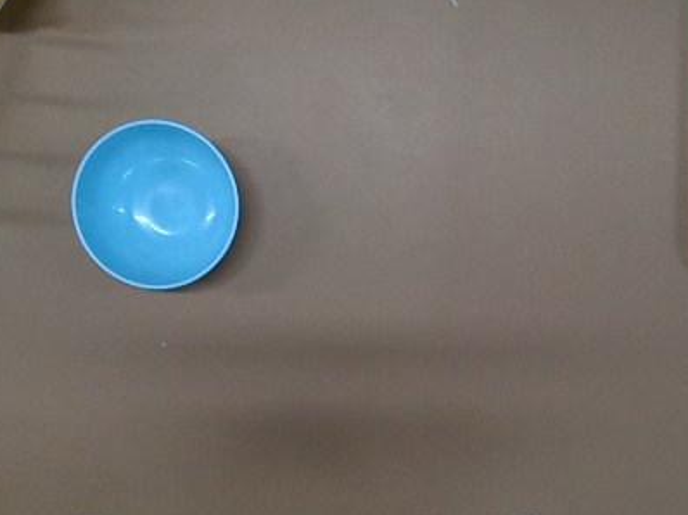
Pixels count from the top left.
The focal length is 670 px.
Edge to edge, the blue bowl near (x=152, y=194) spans 5 in.
